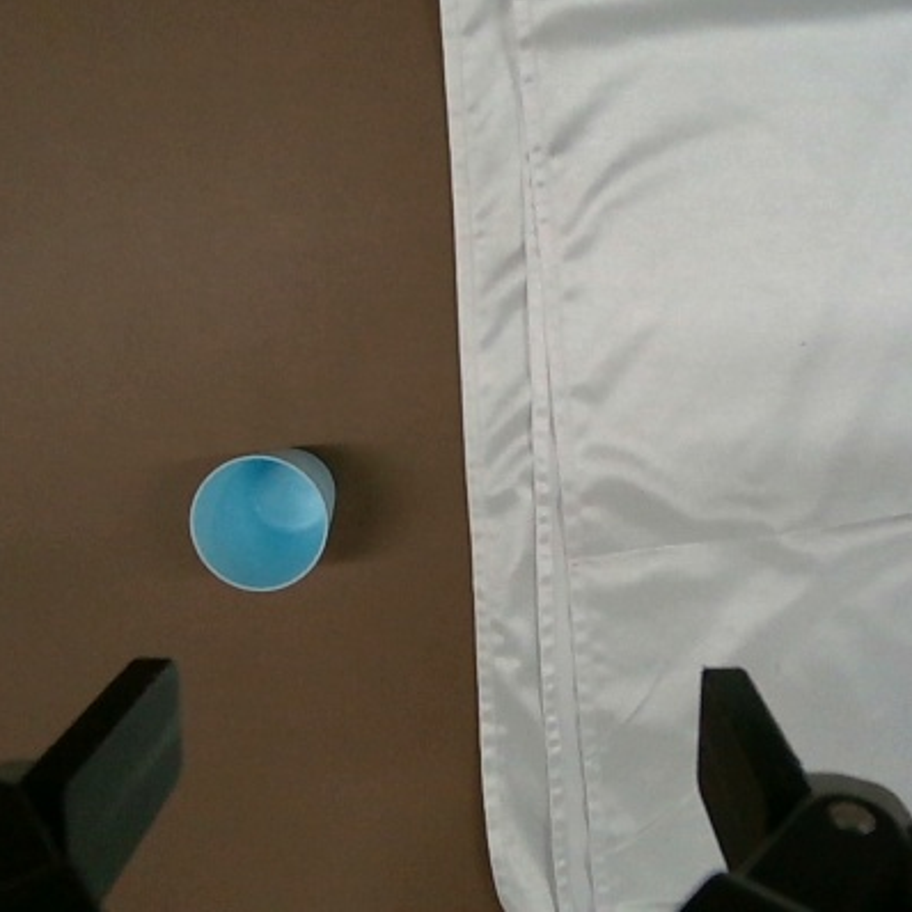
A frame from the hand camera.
Operator: The gripper tips — how far from the blue cup? In cm, please. Return JSON.
Robot: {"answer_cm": 43.0}
